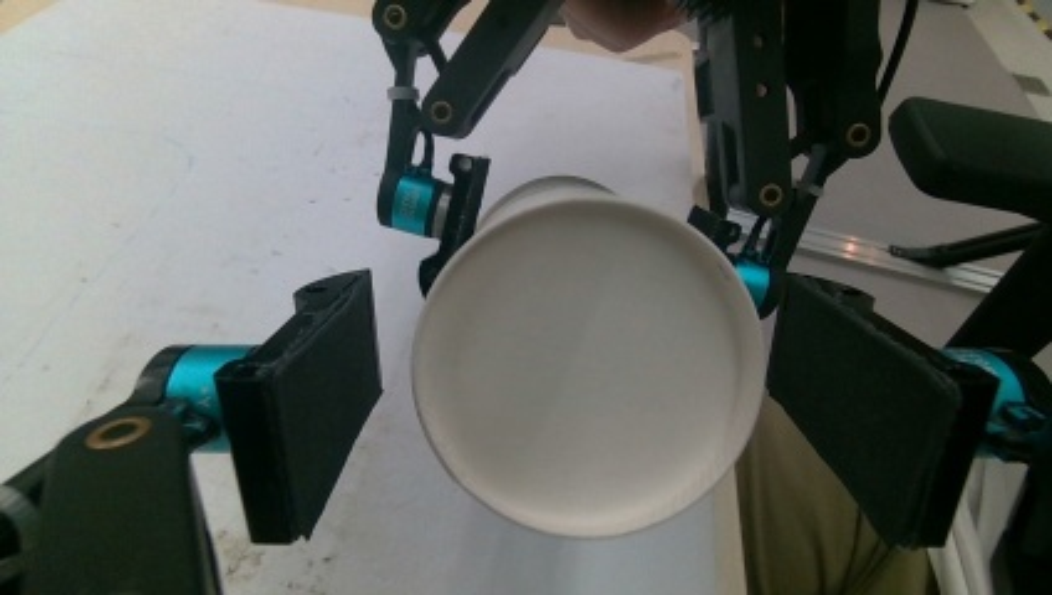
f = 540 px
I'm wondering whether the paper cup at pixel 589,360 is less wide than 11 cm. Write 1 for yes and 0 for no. 1
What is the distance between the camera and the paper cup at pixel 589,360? 84 mm
